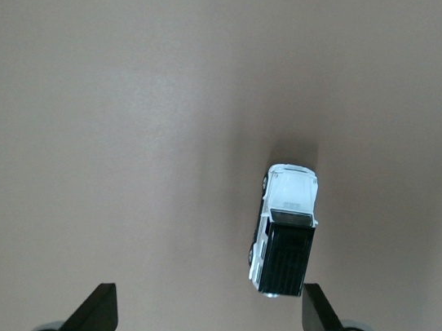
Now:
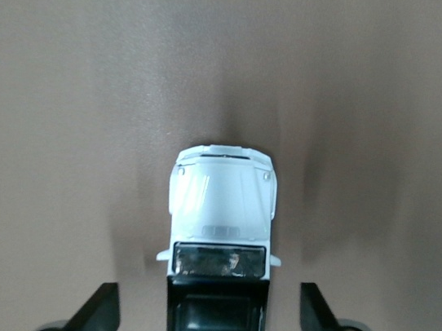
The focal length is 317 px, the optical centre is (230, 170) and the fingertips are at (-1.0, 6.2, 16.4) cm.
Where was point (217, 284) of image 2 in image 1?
[292, 227]
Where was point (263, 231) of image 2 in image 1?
[311, 207]
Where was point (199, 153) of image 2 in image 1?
[283, 167]
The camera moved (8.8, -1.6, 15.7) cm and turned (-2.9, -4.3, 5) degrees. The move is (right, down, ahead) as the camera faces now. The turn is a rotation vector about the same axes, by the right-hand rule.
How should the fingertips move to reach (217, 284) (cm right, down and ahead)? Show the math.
Match in image 1: (292, 227)
Lens distortion: small
With the camera's turn undone = (292, 227) rotated by (2.9, 4.3, -5) degrees = (321, 205)
Shift in x = 321 - 217 = 104 px
Pixels from centre = 321 - 230 = 91 px
Depth = (focal length * move right - pixels from centre * move ahead) / shift = (317 * 8.8 - 91 * 15.7) / 104 = (2789.6 - 1428.7) / 104 = 1360.9 / 104 = 13.1 cm
Right of the camera = (x - centre x) * depth / focal length = (217 - 230) * 13.1 / 317 = -0.5 cm
Down from the camera = (y - centre y) * depth / focal length = (284 - 170) * 13.1 / 317 = 4.7 cm
From the fingertips = (right, down, depth) - fingertips = (-0.5, 4.7, 13.1) - (-1.0, 6.2, 16.4) = (0.5, -1.5, -3.3) cm
Between the fingers? maybe
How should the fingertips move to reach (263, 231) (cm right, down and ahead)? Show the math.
Match in image 1: (311, 207)
Lens distortion: small
With the camera's turn undone = (311, 207) rotated by (2.9, 4.3, -5) degrees = (339, 183)
Shift in x = 339 - 263 = 76 px
Pixels from centre = 339 - 230 = 109 px
Depth = (focal length * move right - pixels from centre * move ahead) / shift = (317 * 8.8 - 109 * 15.7) / 76 = (2789.6 - 1711.3) / 76 = 1078.3 / 76 = 14.2 cm
Right of the camera = (x - centre x) * depth / focal length = (263 - 230) * 14.2 / 317 = 1.5 cm
Down from the camera = (y - centre y) * depth / focal length = (231 - 170) * 14.2 / 317 = 2.7 cm
From the fingertips = (right, down, depth) - fingertips = (1.5, 2.7, 14.2) - (-1.0, 6.2, 16.4) = (2.5, -3.5, -2.2) cm
Between the fingers? no
